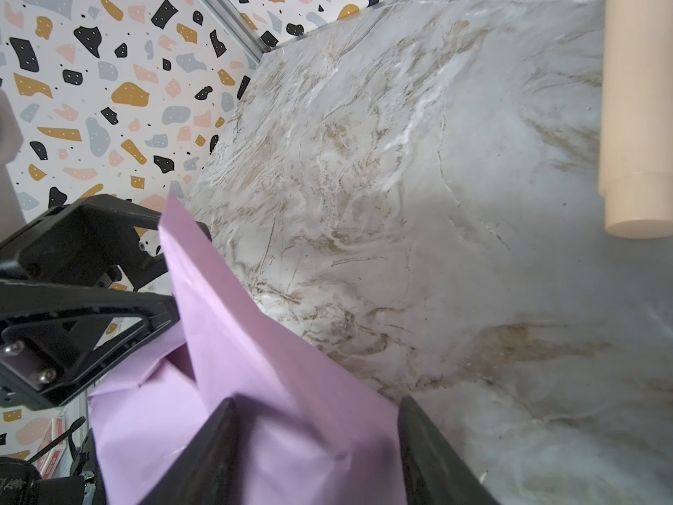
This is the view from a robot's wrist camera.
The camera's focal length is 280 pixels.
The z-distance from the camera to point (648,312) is 14.4cm.
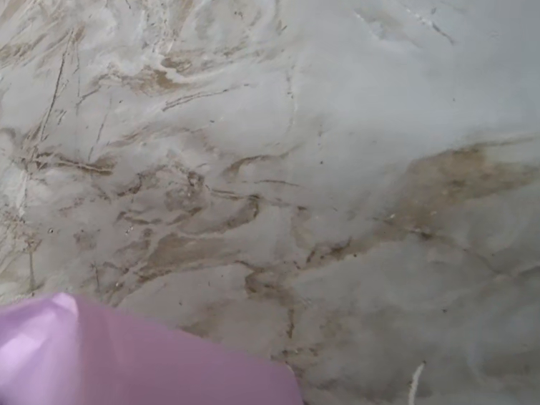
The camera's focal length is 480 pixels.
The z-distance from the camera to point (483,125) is 20.8cm.
